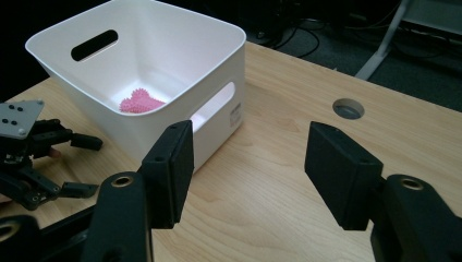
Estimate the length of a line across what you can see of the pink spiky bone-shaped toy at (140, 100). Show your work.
Physical size ≈ 6.3 cm
Opposite edges: (122, 100), (160, 100)
Size in pixels = 160 - 122 = 38 px
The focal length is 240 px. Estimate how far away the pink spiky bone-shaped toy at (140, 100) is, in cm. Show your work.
Distance = focal length · physical size / size in pixels = 240 · 6.3 / 38 = 39.8 cm
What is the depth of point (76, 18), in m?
0.350
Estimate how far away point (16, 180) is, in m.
0.262
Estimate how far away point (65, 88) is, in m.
0.297
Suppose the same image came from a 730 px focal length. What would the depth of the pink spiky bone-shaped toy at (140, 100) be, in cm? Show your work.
Distance = focal length · physical size / size in pixels = 730 · 6.3 / 38 = 121.0 cm
